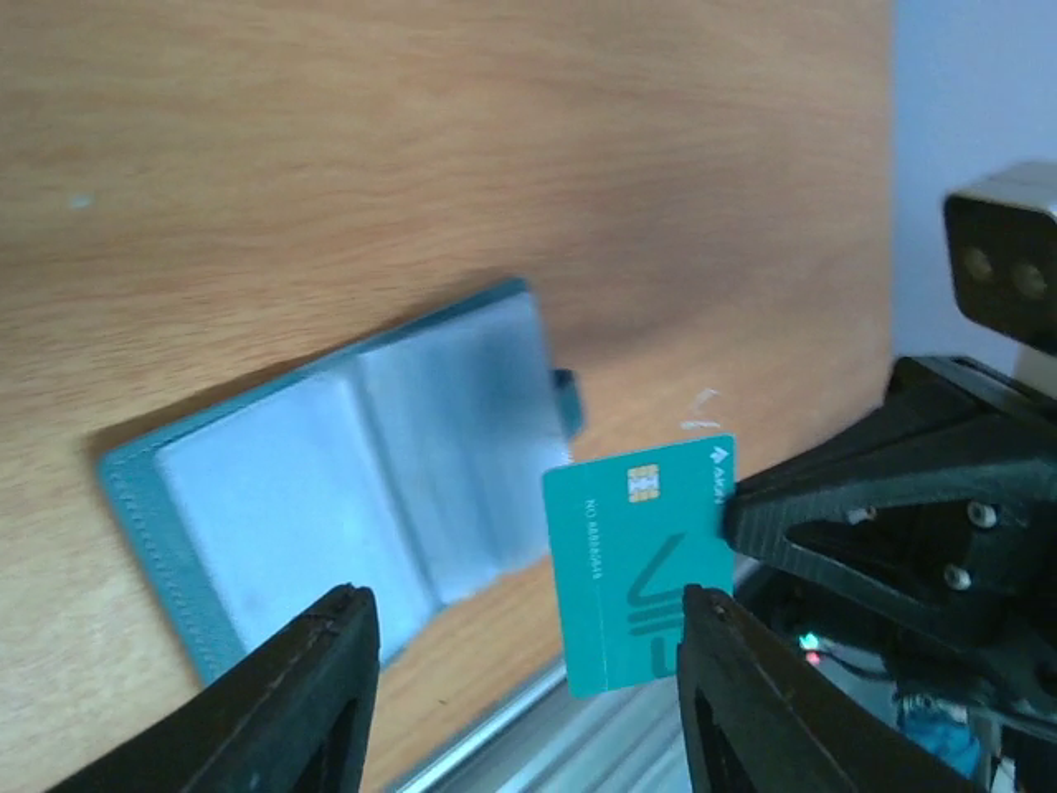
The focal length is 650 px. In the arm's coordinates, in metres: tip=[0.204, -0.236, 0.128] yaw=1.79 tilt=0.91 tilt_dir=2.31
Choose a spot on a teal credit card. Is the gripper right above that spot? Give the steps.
Teal credit card: at (633, 519)
Going straight down, the gripper lands at: (220, 504)
Gap right in the picture ≈ 0.080 m
Gap up in the picture ≈ -0.004 m
Picture right, in the arm's axes = (cos(yaw), sin(yaw)) = (cos(1.79), sin(1.79)) = (-0.217, 0.976)
Picture up, in the arm's axes = (-sin(yaw), cos(yaw)) = (-0.976, -0.217)
Move = gap right × picture right + gap up × picture up = 0.080 × (-0.217, 0.976) + (-0.004) × (-0.976, -0.217) = (-0.013, 0.079) m
New position = tip + move = (0.204, -0.236) + (-0.013, 0.079) = (0.191, -0.157) m
Length of the move = √((-0.013)² + 0.079²) = 0.080 m
Lined up (within 0.02 m)? 0.080 ≥ 0.02, so no
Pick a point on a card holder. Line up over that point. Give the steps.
Card holder: at (383, 466)
Going straight down, the gripper lands at: (220, 504)
Gap right in the picture ≈ 0.051 m
Gap up in the picture ≈ 0.004 m
Picture right, in the arm's axes = (cos(yaw), sin(yaw)) = (cos(1.79), sin(1.79)) = (-0.217, 0.976)
Picture up, in the arm's axes = (-sin(yaw), cos(yaw)) = (-0.976, -0.217)
Move = gap right × picture right + gap up × picture up = 0.051 × (-0.217, 0.976) + 0.004 × (-0.976, -0.217) = (-0.015, 0.049) m
New position = tip + move = (0.204, -0.236) + (-0.015, 0.049) = (0.189, -0.187) m
Length of the move = √((-0.015)² + 0.049²) = 0.051 m
Lined up before the move (within 0.02 m)? 0.051 ≥ 0.02, so no
